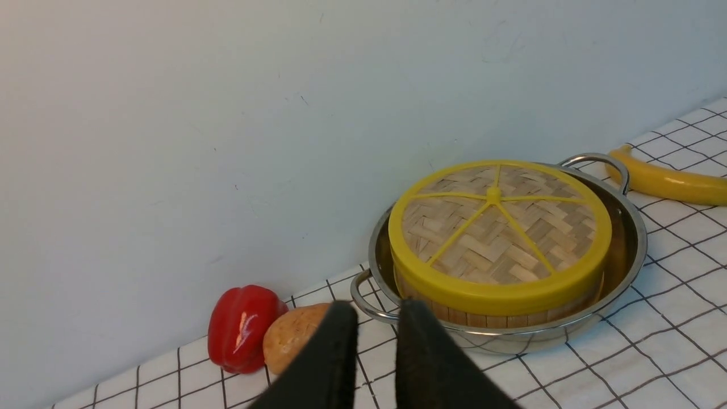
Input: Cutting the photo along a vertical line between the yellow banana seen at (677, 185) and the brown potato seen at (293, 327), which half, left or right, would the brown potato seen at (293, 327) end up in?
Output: left
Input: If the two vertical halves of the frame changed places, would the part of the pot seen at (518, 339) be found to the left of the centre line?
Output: yes
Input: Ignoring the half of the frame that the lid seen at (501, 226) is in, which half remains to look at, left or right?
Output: left
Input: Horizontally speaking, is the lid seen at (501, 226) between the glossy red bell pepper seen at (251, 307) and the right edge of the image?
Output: yes
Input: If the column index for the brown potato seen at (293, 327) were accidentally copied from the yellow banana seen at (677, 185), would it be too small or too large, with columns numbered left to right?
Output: too large
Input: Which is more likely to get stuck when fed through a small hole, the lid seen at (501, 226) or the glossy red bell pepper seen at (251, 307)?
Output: the lid
